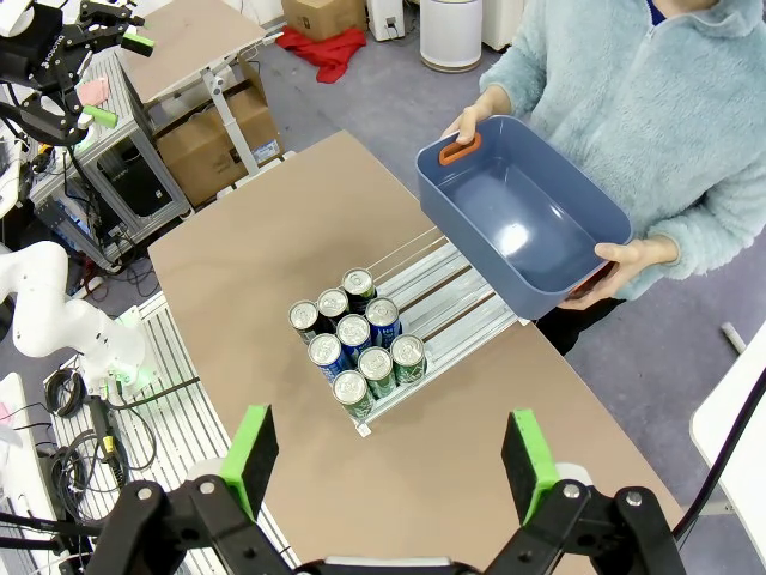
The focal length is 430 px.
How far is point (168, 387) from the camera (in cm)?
95.0
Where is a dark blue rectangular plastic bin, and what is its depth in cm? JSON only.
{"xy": [509, 200], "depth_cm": 63.9}
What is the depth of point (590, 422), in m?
0.695
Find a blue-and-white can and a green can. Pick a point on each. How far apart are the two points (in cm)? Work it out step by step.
Blue-and-white can: pixel (326, 352), depth ≈ 65.3 cm
Green can: pixel (376, 364), depth ≈ 63.9 cm
Difference across the image ≈ 7.9 cm
Depth difference = 65.3 - 63.9 = 1.4 cm
Straight-line distance = √(difference across the image² + depth difference²) = √(7.9² + 1.4²) = 8.0 cm
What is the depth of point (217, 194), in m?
2.222
